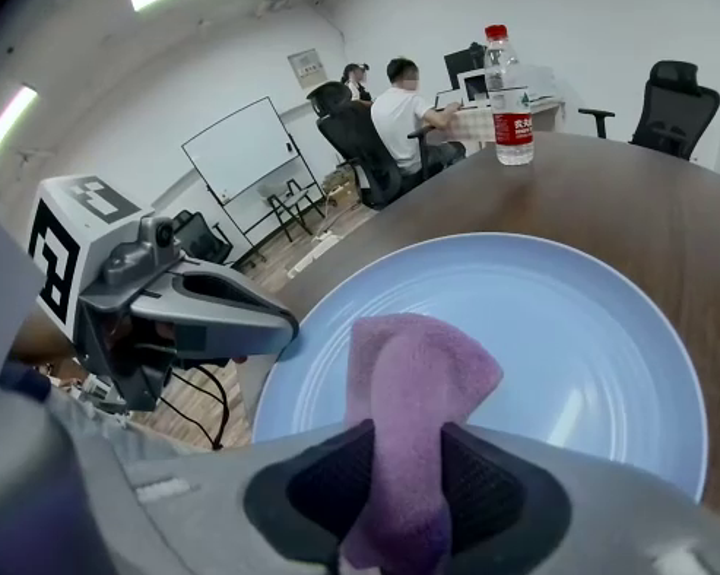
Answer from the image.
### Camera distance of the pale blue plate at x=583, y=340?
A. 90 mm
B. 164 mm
A

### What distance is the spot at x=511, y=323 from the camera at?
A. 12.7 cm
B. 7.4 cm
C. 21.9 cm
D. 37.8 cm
A

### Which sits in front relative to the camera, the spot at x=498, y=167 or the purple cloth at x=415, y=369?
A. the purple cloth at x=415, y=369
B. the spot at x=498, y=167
A

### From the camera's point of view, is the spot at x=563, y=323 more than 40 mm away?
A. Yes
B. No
A

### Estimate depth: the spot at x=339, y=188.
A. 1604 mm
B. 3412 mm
B

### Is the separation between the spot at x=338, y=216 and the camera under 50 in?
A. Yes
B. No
B

